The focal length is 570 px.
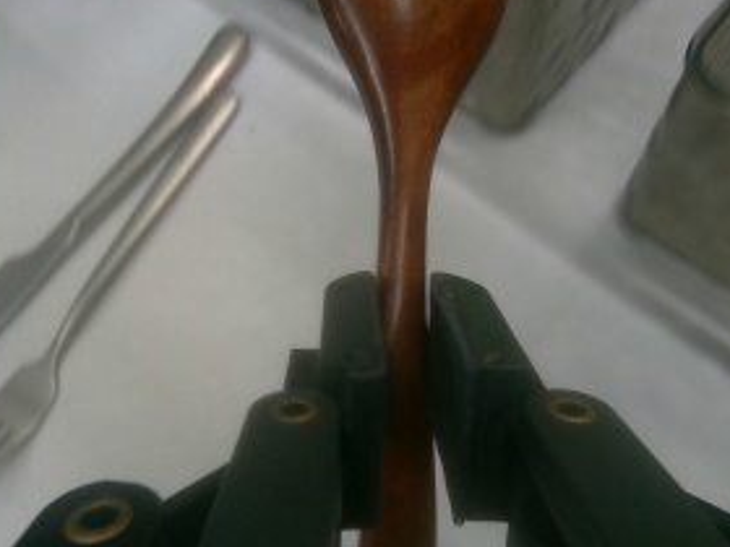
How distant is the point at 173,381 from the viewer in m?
0.205

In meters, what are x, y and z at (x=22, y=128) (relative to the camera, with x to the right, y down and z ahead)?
(-0.157, -0.066, 0.255)

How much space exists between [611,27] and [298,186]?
0.129 meters

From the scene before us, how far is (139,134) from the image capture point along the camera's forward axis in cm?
24.2

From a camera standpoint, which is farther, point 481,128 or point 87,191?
point 87,191

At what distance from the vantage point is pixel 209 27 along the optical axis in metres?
0.253

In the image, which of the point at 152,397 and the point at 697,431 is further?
the point at 152,397

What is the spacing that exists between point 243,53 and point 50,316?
0.442 ft

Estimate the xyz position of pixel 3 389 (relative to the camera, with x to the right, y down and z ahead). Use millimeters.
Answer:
(-140, 45, 214)

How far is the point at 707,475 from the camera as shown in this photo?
0.167 metres

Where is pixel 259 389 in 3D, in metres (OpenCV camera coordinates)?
(-0.037, 0.041, 0.198)

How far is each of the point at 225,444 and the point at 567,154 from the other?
0.518ft

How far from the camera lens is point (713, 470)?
0.167 m

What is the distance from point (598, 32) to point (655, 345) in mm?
110

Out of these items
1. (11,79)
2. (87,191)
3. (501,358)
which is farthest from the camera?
(11,79)

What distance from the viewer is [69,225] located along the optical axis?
9.12 inches

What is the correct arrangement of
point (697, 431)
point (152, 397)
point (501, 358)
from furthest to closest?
point (152, 397) > point (697, 431) > point (501, 358)

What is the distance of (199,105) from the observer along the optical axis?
0.777ft

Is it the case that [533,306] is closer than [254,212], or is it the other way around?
[533,306]

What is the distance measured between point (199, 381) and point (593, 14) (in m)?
0.182

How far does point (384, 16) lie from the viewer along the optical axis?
0.083m

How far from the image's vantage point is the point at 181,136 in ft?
0.769

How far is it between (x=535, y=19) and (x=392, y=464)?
12.7 cm
